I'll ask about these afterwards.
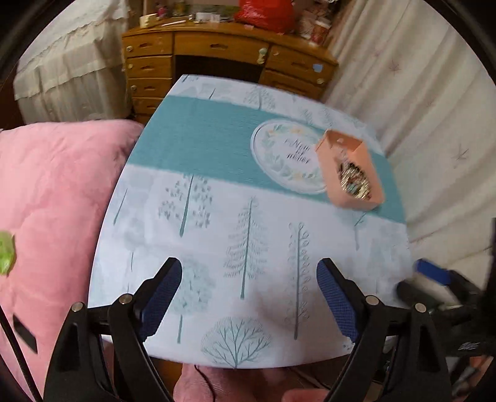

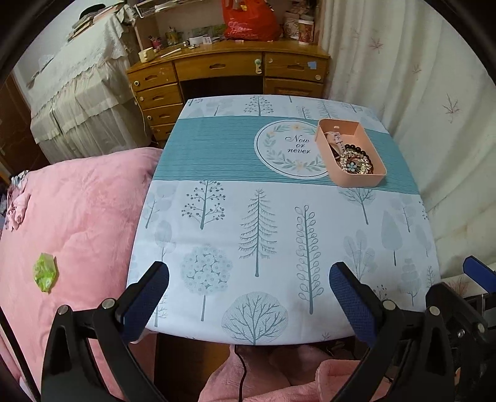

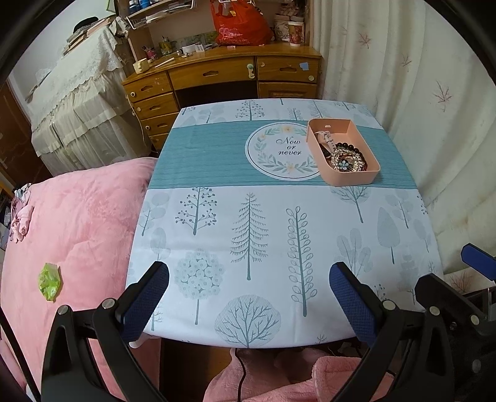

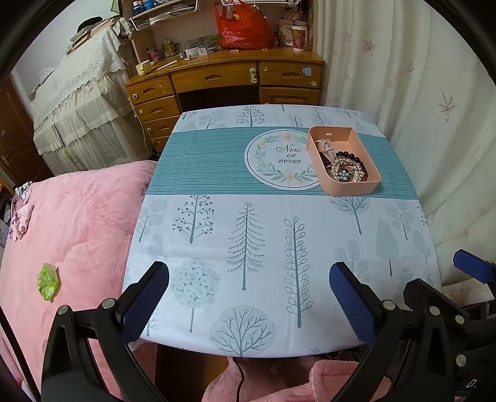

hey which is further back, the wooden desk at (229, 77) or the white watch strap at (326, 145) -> the wooden desk
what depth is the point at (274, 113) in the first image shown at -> 43 centimeters
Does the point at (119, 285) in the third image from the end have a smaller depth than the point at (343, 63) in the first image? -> yes
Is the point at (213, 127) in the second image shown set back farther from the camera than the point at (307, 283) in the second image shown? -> yes
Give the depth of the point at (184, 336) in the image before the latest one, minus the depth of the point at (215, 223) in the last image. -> -10 centimeters
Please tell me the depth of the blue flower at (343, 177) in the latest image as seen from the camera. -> 35 centimeters
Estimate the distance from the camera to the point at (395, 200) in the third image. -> 33 centimeters
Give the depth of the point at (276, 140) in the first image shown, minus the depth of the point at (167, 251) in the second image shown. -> 7 centimeters
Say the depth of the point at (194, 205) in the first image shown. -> 29 centimeters
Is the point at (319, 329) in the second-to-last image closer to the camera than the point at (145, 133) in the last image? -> yes
